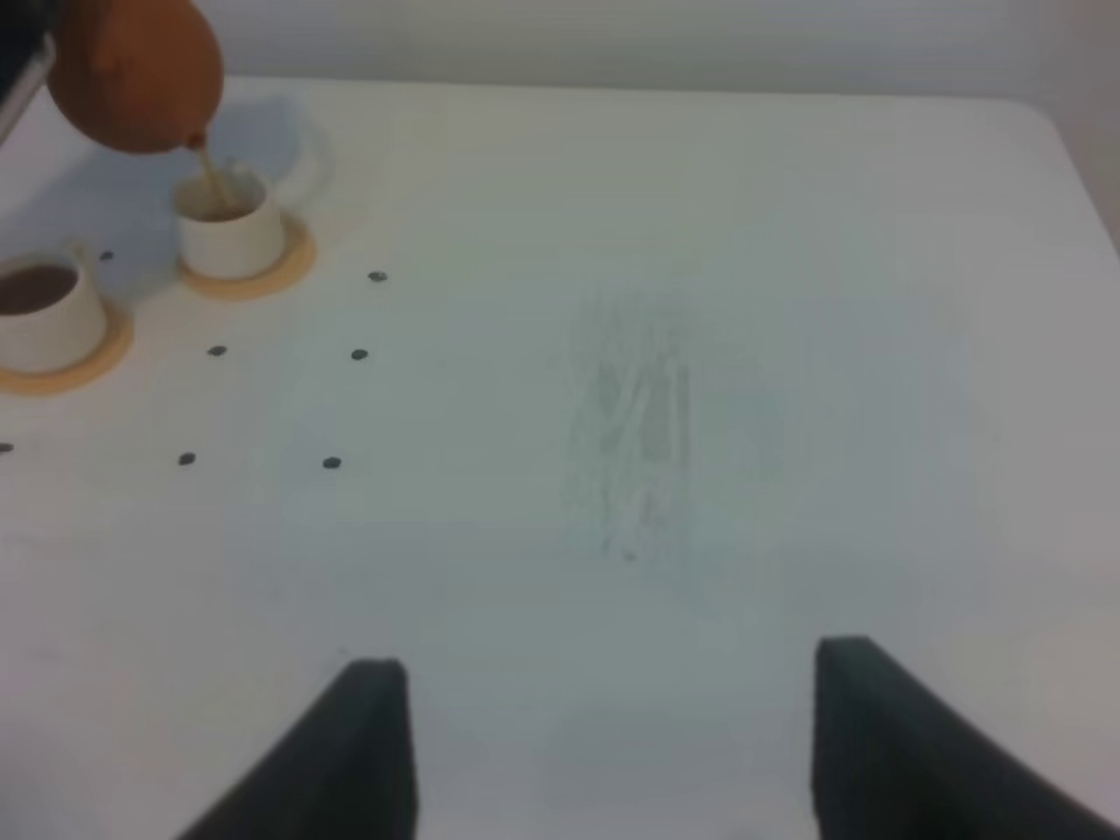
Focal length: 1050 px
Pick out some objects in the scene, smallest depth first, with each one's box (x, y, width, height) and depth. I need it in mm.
- white cup: [0, 240, 107, 134], 491 mm
- round wooden coaster: [0, 301, 133, 95], 523 mm
- white cup: [172, 161, 113, 119], 538 mm
- round wooden coaster: [177, 215, 140, 86], 568 mm

